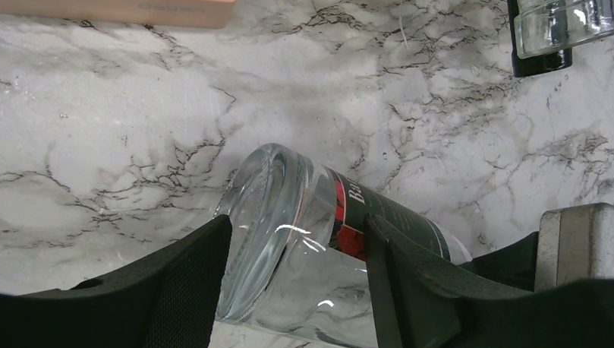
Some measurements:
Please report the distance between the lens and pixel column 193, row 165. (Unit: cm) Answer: approximately 20.6 cm
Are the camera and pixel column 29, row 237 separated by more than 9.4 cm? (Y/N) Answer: Y
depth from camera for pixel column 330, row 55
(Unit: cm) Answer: approximately 23.2 cm
